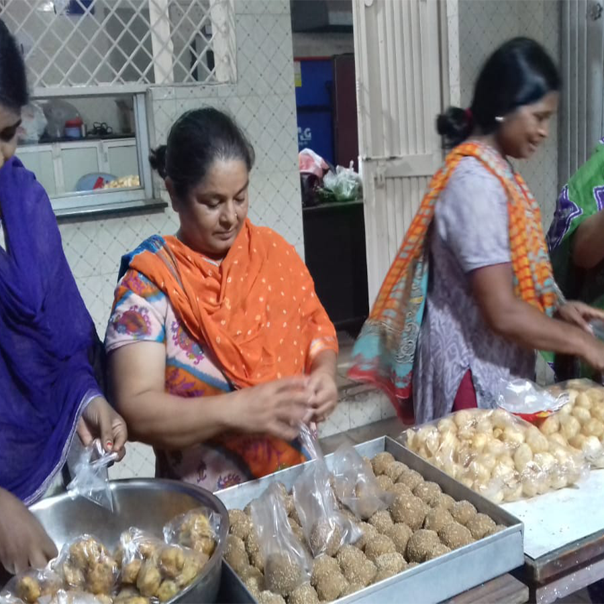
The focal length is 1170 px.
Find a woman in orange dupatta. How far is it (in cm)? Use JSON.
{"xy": [478, 260], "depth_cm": 231.3}
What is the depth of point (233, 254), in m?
2.236
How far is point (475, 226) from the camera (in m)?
2.321
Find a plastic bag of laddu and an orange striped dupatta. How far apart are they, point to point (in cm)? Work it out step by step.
Plastic bag of laddu: at (498, 454), depth: about 215.8 cm
Orange striped dupatta: at (411, 279), depth: about 248.9 cm
Gap across the image: about 36.1 cm
Depth gap = 248.9 - 215.8 = 33.1 cm
Distance = sqrt(gap across the image^2 + depth gap^2) = sqrt(36.1^2 + 33.1^2) = 49.0 cm
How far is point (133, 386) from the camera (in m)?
2.092
